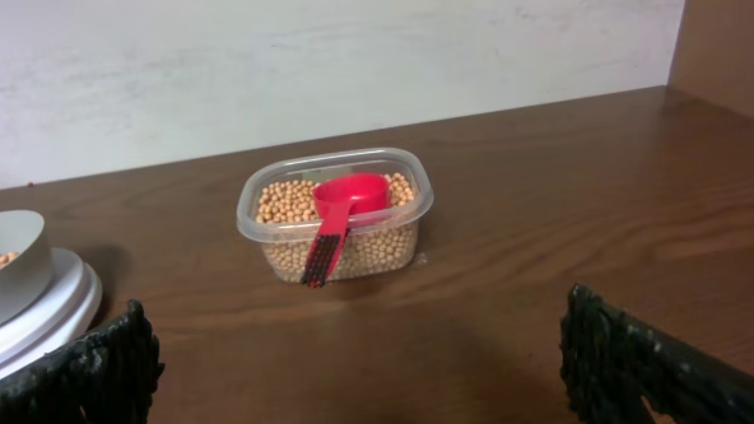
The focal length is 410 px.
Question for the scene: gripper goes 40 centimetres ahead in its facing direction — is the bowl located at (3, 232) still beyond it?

no

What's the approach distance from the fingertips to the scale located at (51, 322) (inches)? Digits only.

6.5

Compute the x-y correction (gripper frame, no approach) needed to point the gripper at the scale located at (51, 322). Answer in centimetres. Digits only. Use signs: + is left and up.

[+22.4, -14.5]

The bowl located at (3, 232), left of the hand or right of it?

left

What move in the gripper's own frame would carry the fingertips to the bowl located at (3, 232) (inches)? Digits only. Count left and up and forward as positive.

[+11.9, -4.3, +9.3]

